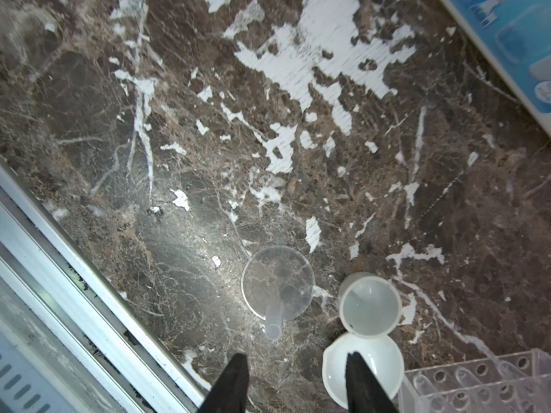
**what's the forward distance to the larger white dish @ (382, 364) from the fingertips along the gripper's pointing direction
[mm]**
~74 millimetres.

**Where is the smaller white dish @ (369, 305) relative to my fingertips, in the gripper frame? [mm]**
Right: 58 millimetres / down: 52 millimetres / forward: 84 millimetres.

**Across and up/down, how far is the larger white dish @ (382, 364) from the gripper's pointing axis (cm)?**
Right: 7.3 centimetres / down: 10.2 centimetres.

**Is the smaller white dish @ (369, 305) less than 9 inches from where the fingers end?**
Yes.

